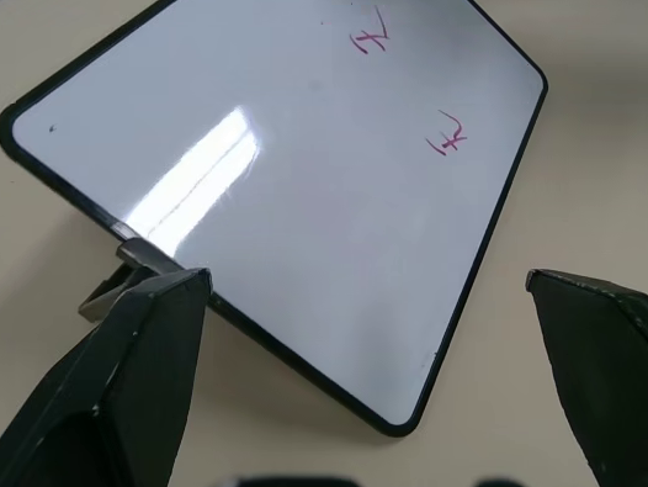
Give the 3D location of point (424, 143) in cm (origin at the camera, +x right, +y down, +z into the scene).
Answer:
(5.5, -5.4, 26.3)

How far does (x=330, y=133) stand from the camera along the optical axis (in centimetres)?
23.5

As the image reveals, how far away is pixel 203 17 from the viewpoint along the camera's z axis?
0.222 m

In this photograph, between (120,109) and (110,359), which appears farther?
(120,109)

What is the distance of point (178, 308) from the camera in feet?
0.282

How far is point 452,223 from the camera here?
25.5 centimetres

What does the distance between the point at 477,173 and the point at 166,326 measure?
233 millimetres

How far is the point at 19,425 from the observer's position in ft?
0.190

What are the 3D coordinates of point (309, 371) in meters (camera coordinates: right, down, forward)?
(-0.006, 0.052, 0.195)

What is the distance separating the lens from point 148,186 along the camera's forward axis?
0.607 ft

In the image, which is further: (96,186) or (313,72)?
(313,72)

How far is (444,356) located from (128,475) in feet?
0.596

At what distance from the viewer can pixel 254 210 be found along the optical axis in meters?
0.203

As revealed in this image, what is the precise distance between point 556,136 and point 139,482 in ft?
1.063

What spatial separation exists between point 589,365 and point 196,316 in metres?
0.073

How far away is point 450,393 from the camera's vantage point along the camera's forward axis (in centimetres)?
21.8

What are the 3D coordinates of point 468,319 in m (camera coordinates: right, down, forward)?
(0.072, 0.038, 0.241)

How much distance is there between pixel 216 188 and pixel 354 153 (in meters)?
0.074

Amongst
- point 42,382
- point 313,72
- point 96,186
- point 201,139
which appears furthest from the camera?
point 313,72

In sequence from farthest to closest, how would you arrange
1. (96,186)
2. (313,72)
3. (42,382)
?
(313,72) → (96,186) → (42,382)

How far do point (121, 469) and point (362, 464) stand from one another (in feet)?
0.522

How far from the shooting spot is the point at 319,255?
21.2 cm
